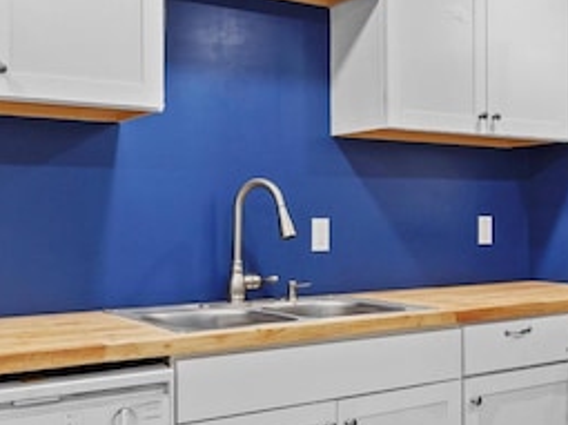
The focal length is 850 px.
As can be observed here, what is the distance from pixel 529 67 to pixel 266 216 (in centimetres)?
118

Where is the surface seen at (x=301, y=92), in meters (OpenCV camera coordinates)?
(0.07, -0.43, 3.05)

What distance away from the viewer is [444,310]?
2.53m

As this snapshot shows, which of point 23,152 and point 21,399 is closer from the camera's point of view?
point 21,399

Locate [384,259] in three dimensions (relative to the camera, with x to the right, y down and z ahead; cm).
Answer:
(39, 18, 327)

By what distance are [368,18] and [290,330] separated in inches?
48.5

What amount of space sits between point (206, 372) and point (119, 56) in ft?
2.89

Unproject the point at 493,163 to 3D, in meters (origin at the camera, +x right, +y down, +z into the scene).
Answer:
(0.90, -0.21, 3.60)

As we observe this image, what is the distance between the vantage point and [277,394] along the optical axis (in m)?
2.21

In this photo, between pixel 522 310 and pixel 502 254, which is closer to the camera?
pixel 522 310

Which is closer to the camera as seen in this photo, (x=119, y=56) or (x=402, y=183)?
(x=119, y=56)

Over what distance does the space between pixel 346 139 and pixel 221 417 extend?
135 centimetres

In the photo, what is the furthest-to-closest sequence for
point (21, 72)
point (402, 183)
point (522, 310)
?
point (402, 183), point (522, 310), point (21, 72)

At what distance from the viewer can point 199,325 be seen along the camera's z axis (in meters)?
2.42

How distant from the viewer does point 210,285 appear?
2844 mm

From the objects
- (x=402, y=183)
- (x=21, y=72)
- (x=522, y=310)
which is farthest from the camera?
(x=402, y=183)

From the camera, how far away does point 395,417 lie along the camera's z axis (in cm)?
243

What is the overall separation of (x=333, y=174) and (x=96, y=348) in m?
1.40

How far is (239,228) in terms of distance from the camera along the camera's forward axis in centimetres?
281

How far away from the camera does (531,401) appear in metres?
2.73

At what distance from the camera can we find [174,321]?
2506mm

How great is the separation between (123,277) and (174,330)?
561 millimetres

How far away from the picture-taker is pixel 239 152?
9.52ft
